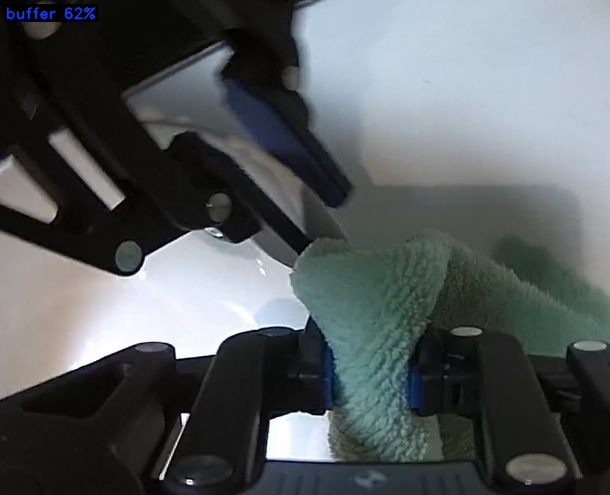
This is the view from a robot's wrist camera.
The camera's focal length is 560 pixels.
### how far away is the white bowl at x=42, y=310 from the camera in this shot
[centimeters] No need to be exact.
23 cm.

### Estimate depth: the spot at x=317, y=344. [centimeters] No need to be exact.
11 cm.

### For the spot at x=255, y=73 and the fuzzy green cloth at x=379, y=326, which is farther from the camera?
The spot at x=255, y=73.

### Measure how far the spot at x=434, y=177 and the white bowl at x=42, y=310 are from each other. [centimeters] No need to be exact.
19 cm.

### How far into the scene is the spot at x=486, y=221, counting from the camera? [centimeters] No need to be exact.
25 cm.

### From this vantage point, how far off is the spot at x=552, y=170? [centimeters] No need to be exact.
26 cm.

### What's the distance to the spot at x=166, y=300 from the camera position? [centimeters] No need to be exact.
24 cm.

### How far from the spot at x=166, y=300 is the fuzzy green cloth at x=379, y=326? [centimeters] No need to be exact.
15 cm.

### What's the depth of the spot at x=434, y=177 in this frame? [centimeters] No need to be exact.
26 cm.

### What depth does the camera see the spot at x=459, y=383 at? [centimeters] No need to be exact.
10 cm.

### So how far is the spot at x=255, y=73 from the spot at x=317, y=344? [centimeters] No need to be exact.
11 cm.

